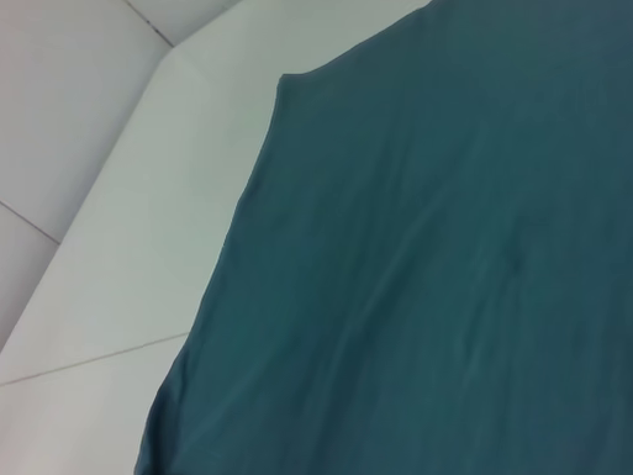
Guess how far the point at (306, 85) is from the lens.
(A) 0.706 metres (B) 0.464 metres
(A) 0.706 metres

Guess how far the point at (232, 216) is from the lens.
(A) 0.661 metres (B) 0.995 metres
(A) 0.661 metres

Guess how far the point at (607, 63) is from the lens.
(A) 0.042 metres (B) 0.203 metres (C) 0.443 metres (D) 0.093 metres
(C) 0.443 metres

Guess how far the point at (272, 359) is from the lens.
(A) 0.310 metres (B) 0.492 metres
(B) 0.492 metres

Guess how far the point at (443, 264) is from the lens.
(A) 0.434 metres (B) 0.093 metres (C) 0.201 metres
(A) 0.434 metres

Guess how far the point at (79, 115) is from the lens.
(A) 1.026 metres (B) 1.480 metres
(A) 1.026 metres

